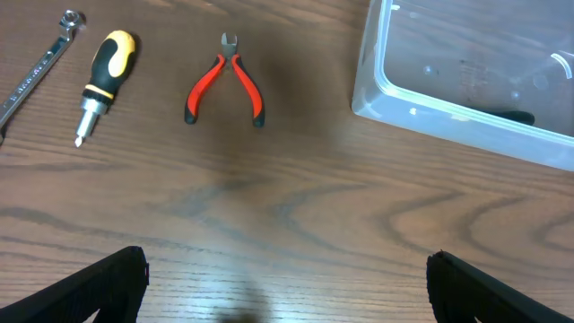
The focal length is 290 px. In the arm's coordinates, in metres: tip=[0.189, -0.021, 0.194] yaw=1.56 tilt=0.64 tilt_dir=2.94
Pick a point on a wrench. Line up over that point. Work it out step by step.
Wrench: pixel (40, 66)
Spot straight below the gripper: (259, 229)
Gap right in the picture ~ -0.220 m
Gap up in the picture ~ 0.158 m
Picture right, in the arm's axes = (cos(yaw), sin(yaw)) = (cos(1.56), sin(1.56)) = (0.011, 1.000)
Picture up, in the arm's axes = (-sin(yaw), cos(yaw)) = (-1.000, 0.011)
Move = gap right * picture right + gap up * picture up = -0.220 * (0.011, 1.000) + 0.158 * (-1.000, 0.011) = (-0.160, -0.218) m
New position = tip + move = (0.189, -0.021) + (-0.160, -0.218) = (0.029, -0.239) m
Length of the move = sqrt((-0.160)**2 + (-0.218)**2) = 0.270 m
Lined up already (within 0.02 m)? 0.270 >= 0.02, so no
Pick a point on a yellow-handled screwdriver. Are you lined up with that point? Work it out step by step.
Yellow-handled screwdriver: pixel (102, 76)
Spot straight below the gripper: (259, 229)
Gap right in the picture ~ -0.153 m
Gap up in the picture ~ 0.142 m
Picture right, in the arm's axes = (cos(yaw), sin(yaw)) = (cos(1.56), sin(1.56)) = (0.011, 1.000)
Picture up, in the arm's axes = (-sin(yaw), cos(yaw)) = (-1.000, 0.011)
Move = gap right * picture right + gap up * picture up = -0.153 * (0.011, 1.000) + 0.142 * (-1.000, 0.011) = (-0.144, -0.151) m
New position = tip + move = (0.189, -0.021) + (-0.144, -0.151) = (0.045, -0.172) m
Length of the move = sqrt((-0.144)**2 + (-0.151)**2) = 0.209 m
Lined up (within 0.02 m)? 0.209 >= 0.02, so no
